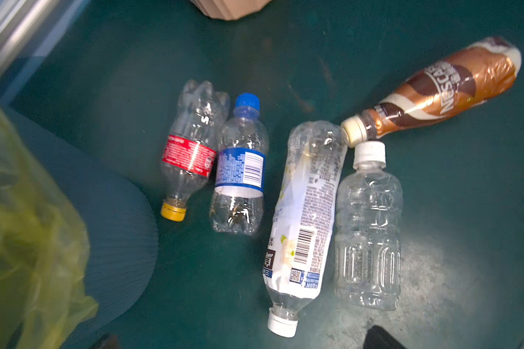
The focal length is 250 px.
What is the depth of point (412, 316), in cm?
27.7
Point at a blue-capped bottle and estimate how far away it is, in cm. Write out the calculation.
Position in the image: (238, 197)
Endpoints: (233, 233), (251, 94)
Apparent size = sqrt((251 - 233)^2 + (233 - 94)^2) = 140 px
Real size ≈ 15.3 cm
Depth = focal length * real size / apparent size = 250 * 15.3 / 140 = 27.3 cm
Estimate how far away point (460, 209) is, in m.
0.286
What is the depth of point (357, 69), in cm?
32.8
